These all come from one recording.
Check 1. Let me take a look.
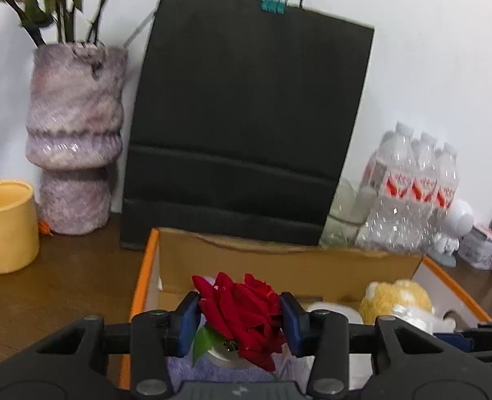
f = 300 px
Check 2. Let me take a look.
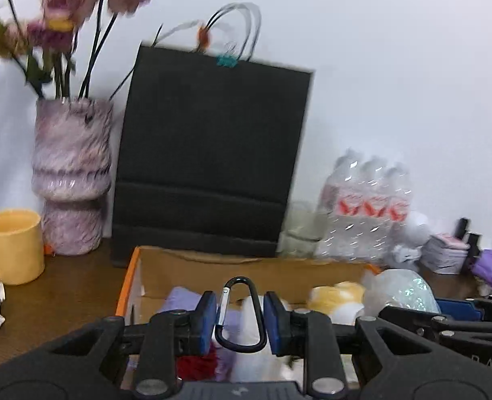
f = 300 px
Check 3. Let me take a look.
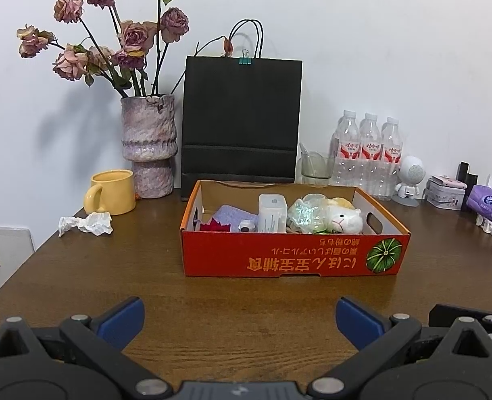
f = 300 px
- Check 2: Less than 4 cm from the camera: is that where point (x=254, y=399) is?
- no
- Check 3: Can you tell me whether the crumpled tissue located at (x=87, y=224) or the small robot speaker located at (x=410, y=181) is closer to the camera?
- the crumpled tissue
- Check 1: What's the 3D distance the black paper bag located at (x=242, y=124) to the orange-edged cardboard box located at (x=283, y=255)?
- approx. 15.2 cm
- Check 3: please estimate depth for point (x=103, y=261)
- approx. 43.3 cm
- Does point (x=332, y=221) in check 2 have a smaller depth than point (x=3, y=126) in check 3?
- yes
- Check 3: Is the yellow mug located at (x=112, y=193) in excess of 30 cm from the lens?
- yes
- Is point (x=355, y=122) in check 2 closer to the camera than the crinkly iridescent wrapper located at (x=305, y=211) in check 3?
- no
